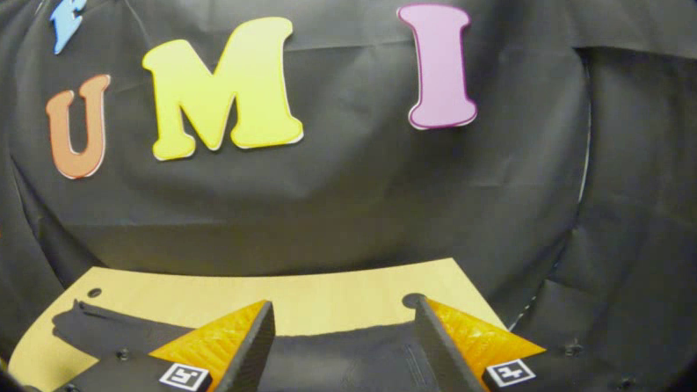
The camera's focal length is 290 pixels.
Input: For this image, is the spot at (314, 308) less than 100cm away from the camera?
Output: yes
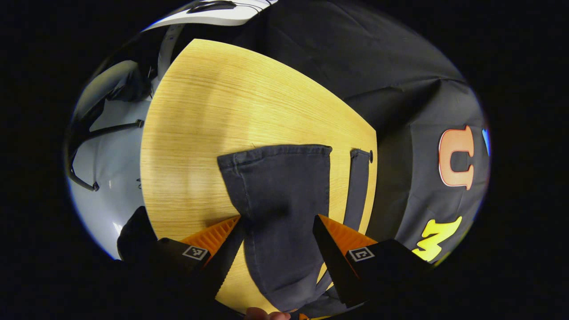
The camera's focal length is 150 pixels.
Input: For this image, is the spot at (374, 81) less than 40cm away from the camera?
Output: no
